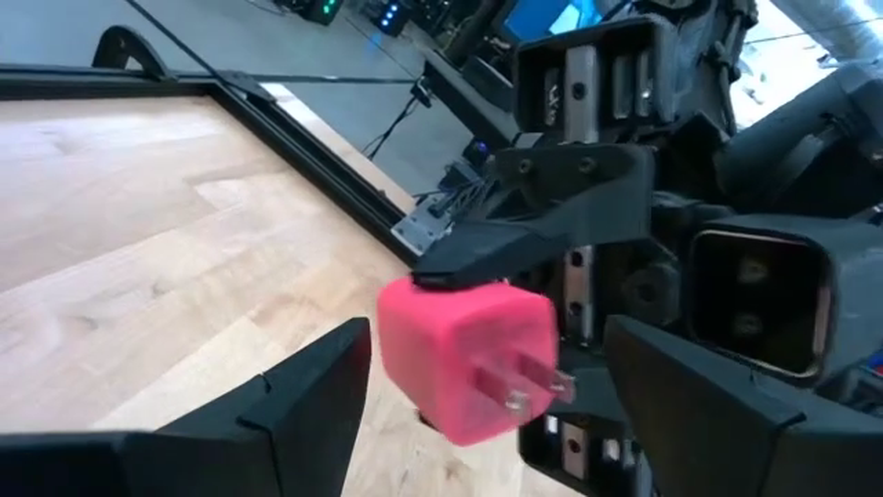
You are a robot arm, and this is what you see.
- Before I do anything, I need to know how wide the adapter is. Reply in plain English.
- In reality, the adapter is 1.9 inches wide.
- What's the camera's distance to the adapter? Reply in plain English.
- In camera coordinates, the adapter has a depth of 4.1 inches.
